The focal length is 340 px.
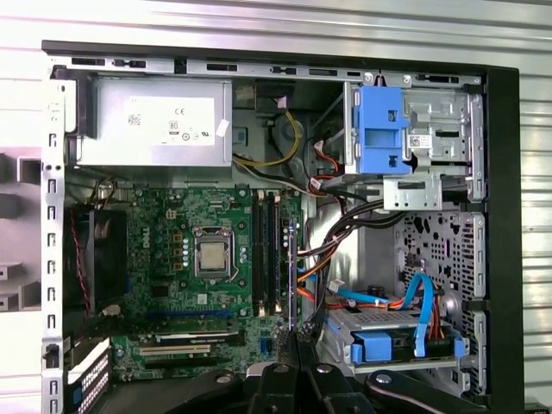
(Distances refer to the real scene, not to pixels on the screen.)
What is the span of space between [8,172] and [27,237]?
0.086 metres

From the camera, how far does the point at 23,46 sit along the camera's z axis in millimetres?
430

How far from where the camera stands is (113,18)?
446 mm

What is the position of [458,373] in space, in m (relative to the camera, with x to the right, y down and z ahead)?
(0.185, 0.166, 0.343)

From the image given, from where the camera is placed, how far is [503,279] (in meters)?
0.325

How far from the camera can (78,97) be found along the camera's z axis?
284 millimetres

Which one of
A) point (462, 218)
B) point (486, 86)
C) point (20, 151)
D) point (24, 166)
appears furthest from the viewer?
point (20, 151)

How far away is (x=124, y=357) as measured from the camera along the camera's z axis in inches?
16.87

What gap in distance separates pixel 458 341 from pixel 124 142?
365mm

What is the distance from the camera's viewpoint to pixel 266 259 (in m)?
0.450

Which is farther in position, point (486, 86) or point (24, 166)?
point (24, 166)

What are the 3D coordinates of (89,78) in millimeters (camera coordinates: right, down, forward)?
(-160, -113, 290)

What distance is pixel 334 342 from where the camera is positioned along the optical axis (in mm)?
367

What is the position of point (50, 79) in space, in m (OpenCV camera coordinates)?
(-0.187, -0.109, 0.279)

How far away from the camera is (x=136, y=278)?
1.420 ft

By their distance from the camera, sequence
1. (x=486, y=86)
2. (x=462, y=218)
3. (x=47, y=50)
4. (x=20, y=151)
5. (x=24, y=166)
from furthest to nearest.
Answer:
(x=20, y=151) > (x=24, y=166) > (x=462, y=218) > (x=486, y=86) > (x=47, y=50)

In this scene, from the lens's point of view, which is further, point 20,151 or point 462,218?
point 20,151

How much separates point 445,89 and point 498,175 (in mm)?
98

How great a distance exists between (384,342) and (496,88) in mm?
269

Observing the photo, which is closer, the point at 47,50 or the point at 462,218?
the point at 47,50

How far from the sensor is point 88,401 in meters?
0.354

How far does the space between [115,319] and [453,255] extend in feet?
1.309

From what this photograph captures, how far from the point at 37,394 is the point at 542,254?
0.733 m
